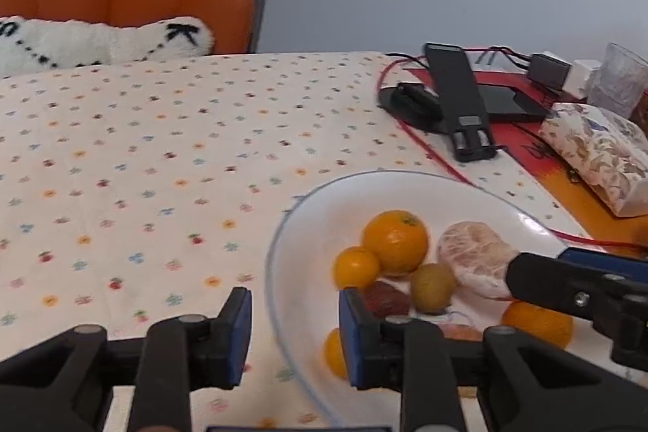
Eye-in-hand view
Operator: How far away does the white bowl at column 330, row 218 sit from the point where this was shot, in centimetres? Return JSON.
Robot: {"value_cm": 26.8}
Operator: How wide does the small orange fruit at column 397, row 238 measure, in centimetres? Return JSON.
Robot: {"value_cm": 3.2}
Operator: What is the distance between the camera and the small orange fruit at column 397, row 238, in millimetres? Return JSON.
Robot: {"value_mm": 257}
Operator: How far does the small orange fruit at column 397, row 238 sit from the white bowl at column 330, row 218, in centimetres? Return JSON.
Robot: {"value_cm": 4.0}
